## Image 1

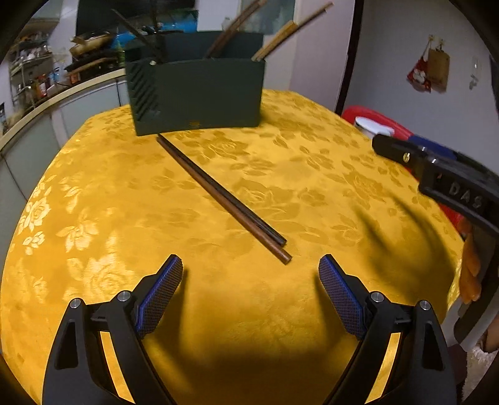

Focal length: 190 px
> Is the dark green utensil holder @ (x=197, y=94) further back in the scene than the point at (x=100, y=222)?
Yes.
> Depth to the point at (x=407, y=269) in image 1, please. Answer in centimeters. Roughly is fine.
13 centimetres.
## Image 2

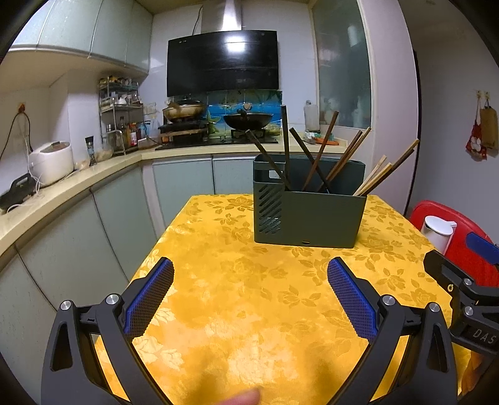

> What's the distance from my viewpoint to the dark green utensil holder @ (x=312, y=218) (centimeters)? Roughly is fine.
33 centimetres.
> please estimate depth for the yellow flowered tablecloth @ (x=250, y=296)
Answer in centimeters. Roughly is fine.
26 centimetres.
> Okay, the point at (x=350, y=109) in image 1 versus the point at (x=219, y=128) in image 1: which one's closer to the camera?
The point at (x=219, y=128) in image 1.
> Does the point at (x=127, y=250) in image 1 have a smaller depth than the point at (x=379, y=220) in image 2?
Yes.
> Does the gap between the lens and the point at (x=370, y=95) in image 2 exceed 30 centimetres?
Yes.
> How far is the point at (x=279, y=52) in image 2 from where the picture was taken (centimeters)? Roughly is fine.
116 centimetres.
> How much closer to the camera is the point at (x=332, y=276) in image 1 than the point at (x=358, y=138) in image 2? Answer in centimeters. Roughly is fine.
20 centimetres.
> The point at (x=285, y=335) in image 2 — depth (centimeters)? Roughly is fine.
20 centimetres.
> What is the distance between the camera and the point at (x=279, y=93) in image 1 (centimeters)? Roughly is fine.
50 centimetres.
